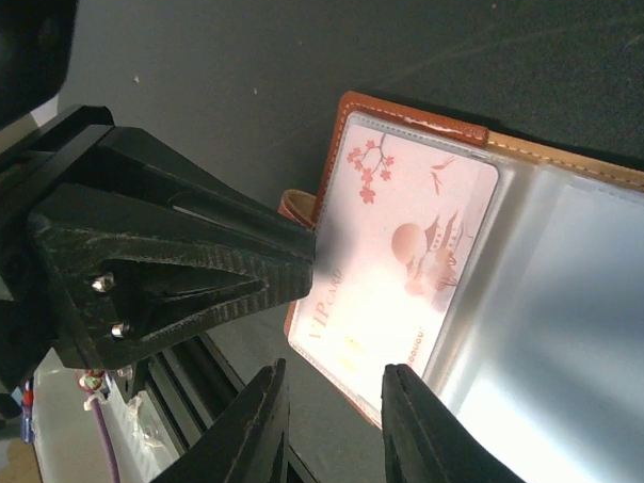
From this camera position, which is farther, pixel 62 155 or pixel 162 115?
pixel 162 115

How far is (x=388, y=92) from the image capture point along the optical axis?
0.14 metres

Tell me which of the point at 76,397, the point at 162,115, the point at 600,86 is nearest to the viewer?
the point at 600,86

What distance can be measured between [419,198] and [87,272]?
95 mm

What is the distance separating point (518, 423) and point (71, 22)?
16.1 centimetres

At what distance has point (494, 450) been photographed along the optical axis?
0.11 meters

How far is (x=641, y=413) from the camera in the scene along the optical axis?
9.1 cm

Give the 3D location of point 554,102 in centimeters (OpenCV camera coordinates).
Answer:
(5.7, -3.4, 10.1)

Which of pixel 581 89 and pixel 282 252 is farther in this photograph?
pixel 282 252

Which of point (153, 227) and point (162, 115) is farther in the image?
point (162, 115)

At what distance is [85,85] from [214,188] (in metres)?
0.35

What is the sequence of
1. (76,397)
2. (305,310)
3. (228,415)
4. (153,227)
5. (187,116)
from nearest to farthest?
(228,415)
(153,227)
(305,310)
(187,116)
(76,397)

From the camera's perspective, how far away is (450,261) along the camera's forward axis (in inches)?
4.52

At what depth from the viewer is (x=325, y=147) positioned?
16.1cm

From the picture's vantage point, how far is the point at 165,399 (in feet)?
0.94

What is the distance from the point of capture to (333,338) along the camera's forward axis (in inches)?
5.83

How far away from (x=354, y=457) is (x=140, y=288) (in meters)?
0.10

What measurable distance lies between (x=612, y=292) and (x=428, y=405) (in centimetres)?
5.5

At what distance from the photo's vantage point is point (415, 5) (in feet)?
0.42

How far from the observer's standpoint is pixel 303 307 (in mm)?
158

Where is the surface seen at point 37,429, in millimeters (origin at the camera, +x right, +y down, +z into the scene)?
(-479, 316, 696)

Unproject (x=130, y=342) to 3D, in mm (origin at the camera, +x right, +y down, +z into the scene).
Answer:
(-62, 33, 134)

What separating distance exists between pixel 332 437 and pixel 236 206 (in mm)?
101
